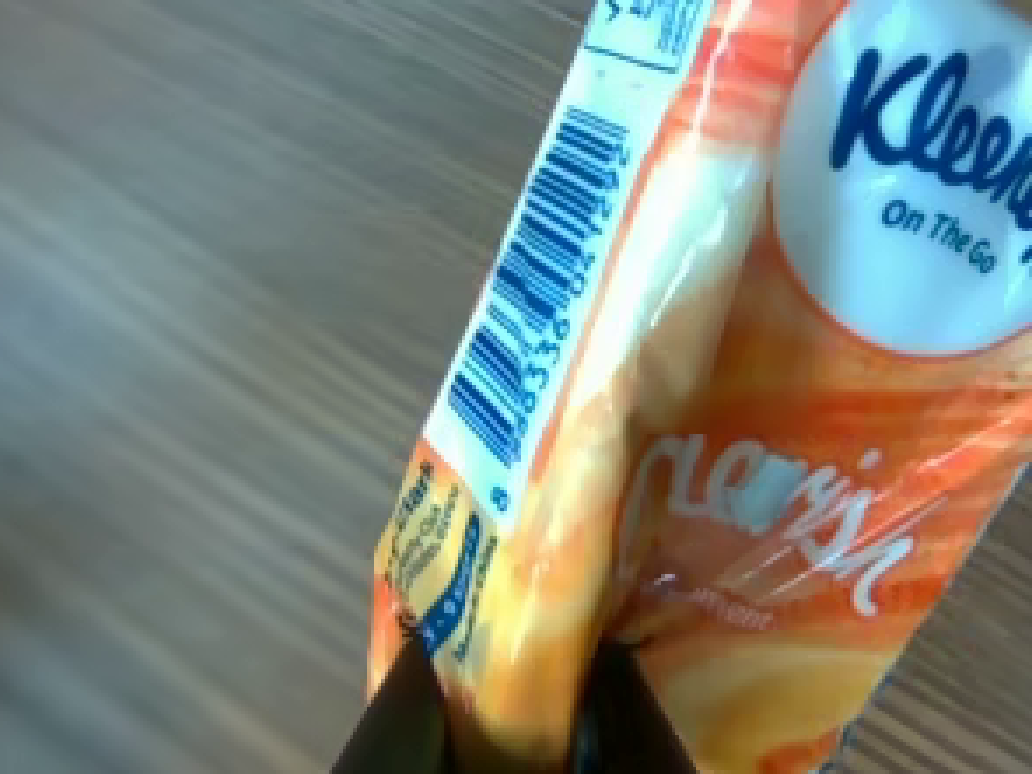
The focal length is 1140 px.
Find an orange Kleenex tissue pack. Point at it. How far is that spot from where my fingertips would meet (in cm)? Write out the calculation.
Where the fingertips would meet: pixel (515, 694), depth ≈ 9.5 cm
Orange Kleenex tissue pack: pixel (858, 208), depth ≈ 7.8 cm
Forward = object depth - fingertip depth = 7.8 - 9.5 = -1.7 cm
Right of the fingertips ≈ 2.4 cm
Down from the fingertips ≈ -4.0 cm
Total distance = √(forward² + right² + down²) = √((-1.7)² + 2.4² + (-4.0)²) = 5.0 cm
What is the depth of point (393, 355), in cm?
23.1
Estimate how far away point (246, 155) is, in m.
0.234
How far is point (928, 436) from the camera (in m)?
0.088
